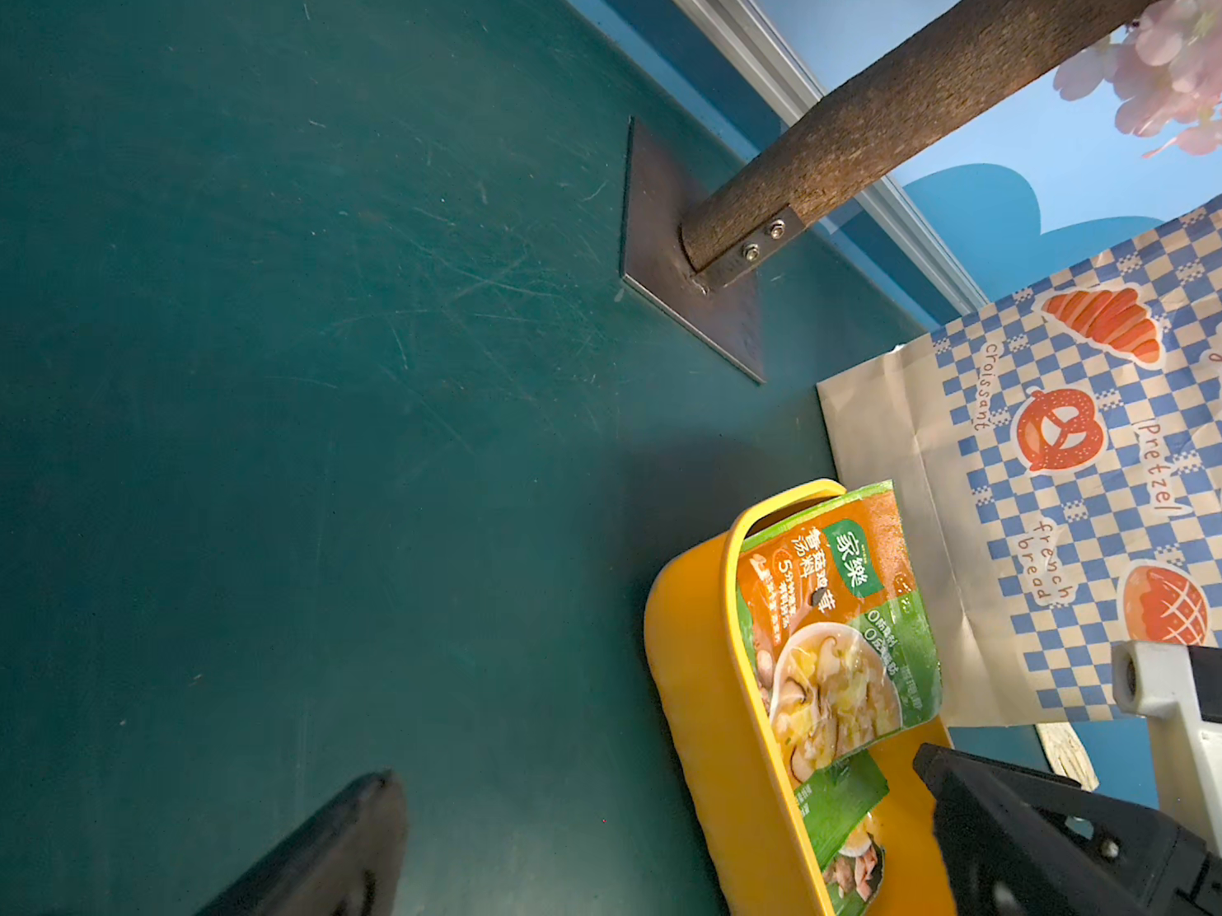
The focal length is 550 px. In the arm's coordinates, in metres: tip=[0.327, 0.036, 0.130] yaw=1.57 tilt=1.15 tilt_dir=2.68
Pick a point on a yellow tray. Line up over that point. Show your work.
Yellow tray: pixel (770, 880)
Going straight down, the gripper lands at: (404, 769)
Gap right in the image ≈ 0.124 m
Gap up in the image ≈ -0.034 m
Image right, in the arm's axes = (cos(yaw), sin(yaw)) = (cos(1.57), sin(1.57)) = (0.001, 1.000)
Image up, in the arm's axes = (-sin(yaw), cos(yaw)) = (-1.000, 0.001)
Move = gap right × image right + gap up × image up = 0.124 × (0.001, 1.000) + (-0.034) × (-1.000, 0.001) = (0.034, 0.124) m
Goal = tip + move = (0.327, 0.036) + (0.034, 0.124) = (0.361, 0.160) m
Distance to move = √(0.034² + 0.124²) = 0.129 m
Already lined up (within 0.02 m)? 0.129 ≥ 0.02, so no
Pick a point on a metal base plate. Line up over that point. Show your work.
Metal base plate: pixel (721, 316)
Going straight down, the gripper lands at: (404, 769)
Gap right in the image ≈ 0.151 m
Gap up in the image ≈ 0.255 m
Image right, in the arm's axes = (cos(yaw), sin(yaw)) = (cos(1.57), sin(1.57)) = (0.001, 1.000)
Image up, in the arm's axes = (-sin(yaw), cos(yaw)) = (-1.000, 0.001)
Move = gap right × image right + gap up × image up = 0.151 × (0.001, 1.000) + 0.255 × (-1.000, 0.001) = (-0.255, 0.151) m
Goal = tip + move = (0.327, 0.036) + (-0.255, 0.151) = (0.072, 0.187) m
Distance to move = √((-0.255)² + 0.151²) = 0.296 m
Already lined up (within 0.02 m)? 0.296 ≥ 0.02, so no
